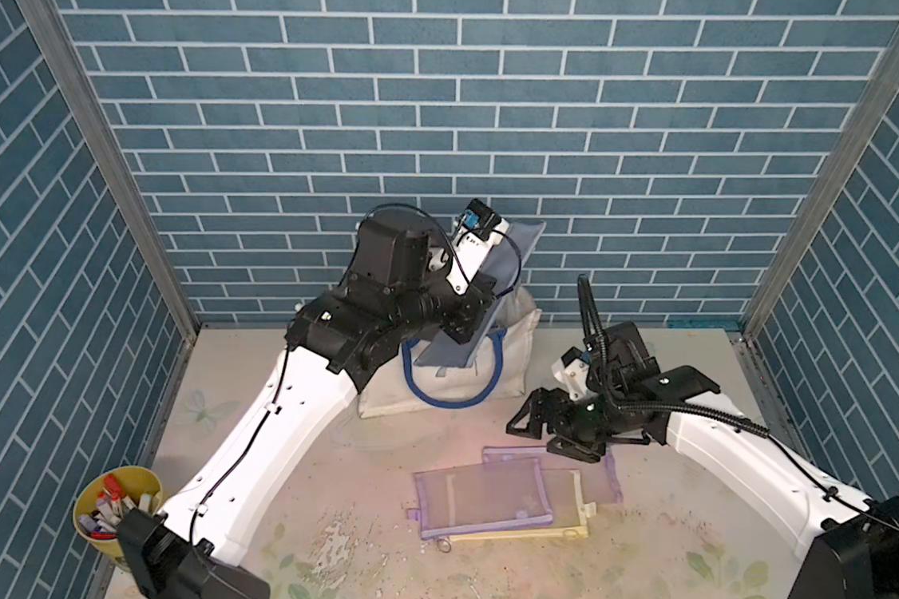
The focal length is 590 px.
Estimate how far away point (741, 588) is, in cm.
88.8
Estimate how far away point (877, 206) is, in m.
0.91
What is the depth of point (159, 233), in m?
1.09
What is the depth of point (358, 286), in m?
0.55
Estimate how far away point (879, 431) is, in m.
0.91
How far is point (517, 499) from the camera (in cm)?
97.0
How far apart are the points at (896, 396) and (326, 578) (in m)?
0.89
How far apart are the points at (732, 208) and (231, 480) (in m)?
0.98
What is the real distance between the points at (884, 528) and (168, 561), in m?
0.60
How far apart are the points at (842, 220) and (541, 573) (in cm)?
78.4
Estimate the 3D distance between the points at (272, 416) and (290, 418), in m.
0.01
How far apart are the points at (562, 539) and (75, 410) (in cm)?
77.5
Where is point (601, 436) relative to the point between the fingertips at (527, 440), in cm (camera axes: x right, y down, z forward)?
7.8, -1.7, -11.1
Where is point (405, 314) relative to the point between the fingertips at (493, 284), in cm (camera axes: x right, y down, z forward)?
-9.8, 5.2, -14.4
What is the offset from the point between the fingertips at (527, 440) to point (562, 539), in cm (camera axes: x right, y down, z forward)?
6.7, 16.6, 8.5
